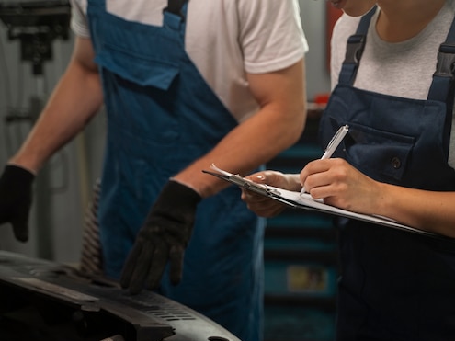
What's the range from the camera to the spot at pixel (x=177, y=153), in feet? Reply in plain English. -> I'd say 5.5 feet.
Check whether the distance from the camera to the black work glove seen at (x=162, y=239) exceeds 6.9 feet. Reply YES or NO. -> NO
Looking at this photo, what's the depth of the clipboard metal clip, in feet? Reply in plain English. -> 4.2 feet.
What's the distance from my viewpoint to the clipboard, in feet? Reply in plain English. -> About 4.2 feet from the camera.
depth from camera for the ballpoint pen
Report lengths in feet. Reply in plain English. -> 4.5 feet from the camera.
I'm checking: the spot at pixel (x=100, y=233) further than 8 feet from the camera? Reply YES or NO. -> NO
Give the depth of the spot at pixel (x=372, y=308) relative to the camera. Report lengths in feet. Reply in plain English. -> I'd estimate 4.9 feet.
